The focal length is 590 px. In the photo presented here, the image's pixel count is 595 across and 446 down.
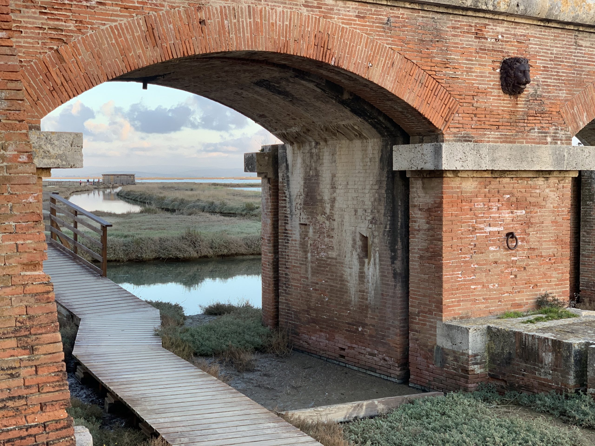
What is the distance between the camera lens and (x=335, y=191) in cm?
993

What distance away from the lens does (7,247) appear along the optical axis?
11.9 feet

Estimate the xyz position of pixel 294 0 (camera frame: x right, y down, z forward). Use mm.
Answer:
(-34, -2570, 6867)

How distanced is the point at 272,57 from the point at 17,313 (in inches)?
180

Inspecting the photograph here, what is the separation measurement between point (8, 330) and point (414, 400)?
4.89 metres

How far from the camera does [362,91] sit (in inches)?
311

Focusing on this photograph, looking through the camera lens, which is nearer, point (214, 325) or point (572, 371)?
point (572, 371)

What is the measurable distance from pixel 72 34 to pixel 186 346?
5.27 m

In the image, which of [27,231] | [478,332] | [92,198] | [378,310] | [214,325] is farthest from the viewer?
[92,198]

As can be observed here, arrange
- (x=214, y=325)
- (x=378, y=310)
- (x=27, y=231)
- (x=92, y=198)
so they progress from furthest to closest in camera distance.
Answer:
(x=92, y=198)
(x=214, y=325)
(x=378, y=310)
(x=27, y=231)

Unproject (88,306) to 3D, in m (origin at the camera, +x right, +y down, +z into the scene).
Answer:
(-3.57, 1.43, 10.16)

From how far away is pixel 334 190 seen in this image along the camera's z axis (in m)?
9.95

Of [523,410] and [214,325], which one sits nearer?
[523,410]

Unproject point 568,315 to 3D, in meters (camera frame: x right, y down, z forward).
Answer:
(3.81, 1.30, 8.37)

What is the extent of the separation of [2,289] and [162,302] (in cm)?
1057

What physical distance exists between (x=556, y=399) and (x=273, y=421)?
335cm

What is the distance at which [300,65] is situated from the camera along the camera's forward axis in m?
7.45

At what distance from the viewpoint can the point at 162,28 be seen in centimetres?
617

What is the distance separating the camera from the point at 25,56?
5.55m

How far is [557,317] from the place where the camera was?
827 centimetres

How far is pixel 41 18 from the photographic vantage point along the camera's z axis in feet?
18.5

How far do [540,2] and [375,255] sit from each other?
169 inches

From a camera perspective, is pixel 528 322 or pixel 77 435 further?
pixel 528 322
